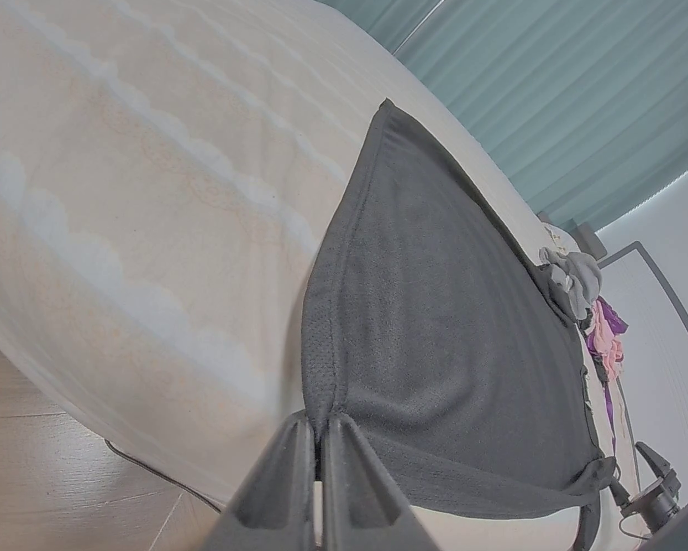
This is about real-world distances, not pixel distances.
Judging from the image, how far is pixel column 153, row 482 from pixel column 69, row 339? 0.426 m
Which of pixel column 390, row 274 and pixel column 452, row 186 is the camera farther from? pixel column 452, row 186
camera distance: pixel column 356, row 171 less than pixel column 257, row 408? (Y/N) N
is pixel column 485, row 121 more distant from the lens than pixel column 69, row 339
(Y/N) Y
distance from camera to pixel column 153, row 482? 0.324 m
